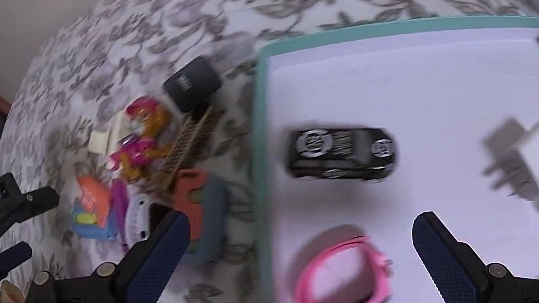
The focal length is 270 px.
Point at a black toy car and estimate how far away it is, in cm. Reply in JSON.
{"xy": [319, 152], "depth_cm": 15.6}
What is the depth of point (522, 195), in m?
0.137
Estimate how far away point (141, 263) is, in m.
0.066
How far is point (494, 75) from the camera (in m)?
0.177
